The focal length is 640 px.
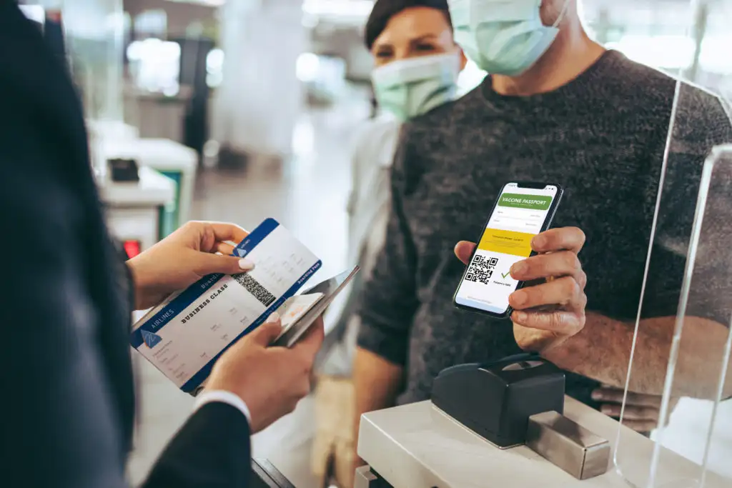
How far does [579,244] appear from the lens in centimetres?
78

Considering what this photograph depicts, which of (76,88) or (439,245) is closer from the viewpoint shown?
(76,88)

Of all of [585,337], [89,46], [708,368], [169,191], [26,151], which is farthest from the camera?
[89,46]

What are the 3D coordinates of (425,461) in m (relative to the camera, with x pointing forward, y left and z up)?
(0.71, -0.07, -0.24)

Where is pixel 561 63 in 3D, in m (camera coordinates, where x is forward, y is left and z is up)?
(0.96, -0.29, 0.27)

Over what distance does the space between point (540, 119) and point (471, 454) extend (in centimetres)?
52

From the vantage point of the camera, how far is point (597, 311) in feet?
2.82

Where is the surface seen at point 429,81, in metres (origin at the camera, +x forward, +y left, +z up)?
(1.39, -0.14, 0.35)

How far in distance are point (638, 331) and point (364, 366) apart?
1.89ft

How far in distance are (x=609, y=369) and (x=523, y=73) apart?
47 cm

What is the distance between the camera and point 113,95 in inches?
197

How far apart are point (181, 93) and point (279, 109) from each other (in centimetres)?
161

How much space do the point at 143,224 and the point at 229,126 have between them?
6396 millimetres

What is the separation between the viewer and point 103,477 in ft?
1.34

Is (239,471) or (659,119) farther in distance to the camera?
(659,119)

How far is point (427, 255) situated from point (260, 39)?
722 centimetres

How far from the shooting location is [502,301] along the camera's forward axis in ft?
2.54

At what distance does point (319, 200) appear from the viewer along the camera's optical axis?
21.0ft

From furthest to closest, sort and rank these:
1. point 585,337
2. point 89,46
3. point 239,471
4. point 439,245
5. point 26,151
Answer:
1. point 89,46
2. point 439,245
3. point 585,337
4. point 239,471
5. point 26,151

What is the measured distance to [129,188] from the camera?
7.45 ft

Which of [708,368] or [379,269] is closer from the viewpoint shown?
[708,368]

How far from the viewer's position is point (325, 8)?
746cm

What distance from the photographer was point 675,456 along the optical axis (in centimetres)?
74
